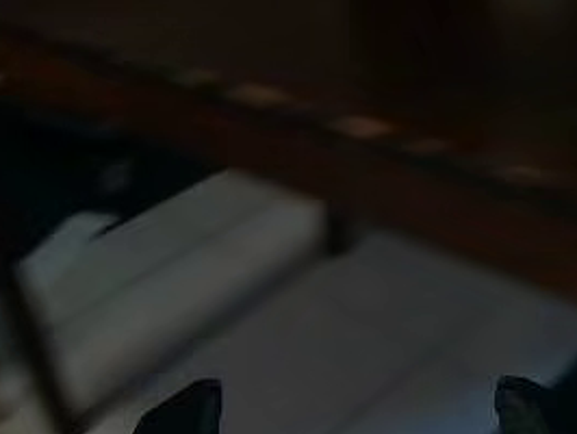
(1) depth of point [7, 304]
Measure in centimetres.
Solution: 103.8cm
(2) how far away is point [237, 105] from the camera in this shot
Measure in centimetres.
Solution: 49.4cm
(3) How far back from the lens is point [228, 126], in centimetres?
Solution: 51.2cm
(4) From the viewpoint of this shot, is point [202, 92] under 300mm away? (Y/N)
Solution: N
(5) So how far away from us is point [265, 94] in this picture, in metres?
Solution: 0.480m
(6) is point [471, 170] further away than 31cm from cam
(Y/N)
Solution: Y
